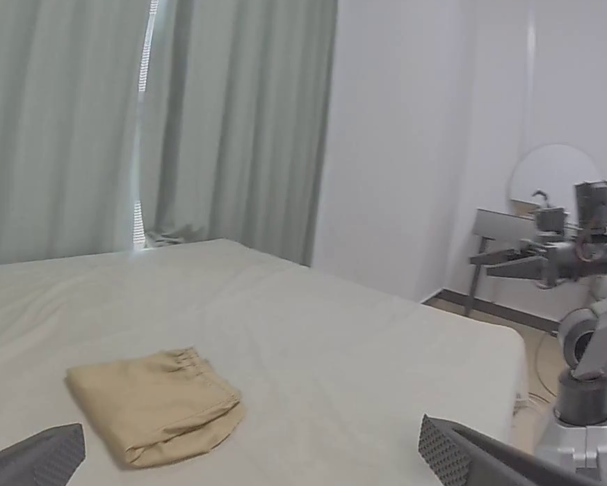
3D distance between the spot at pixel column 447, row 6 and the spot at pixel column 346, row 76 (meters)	0.79
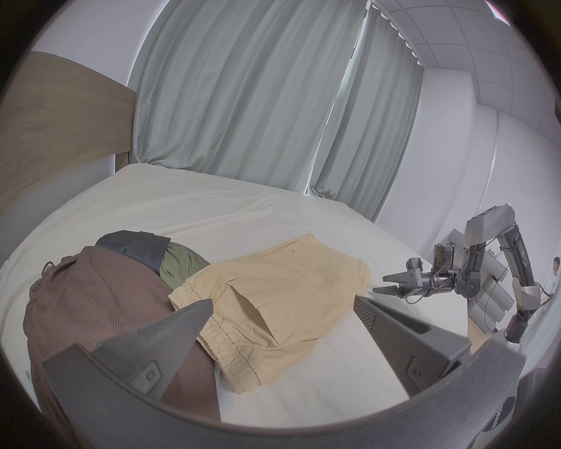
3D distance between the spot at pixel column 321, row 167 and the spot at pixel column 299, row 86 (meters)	0.73
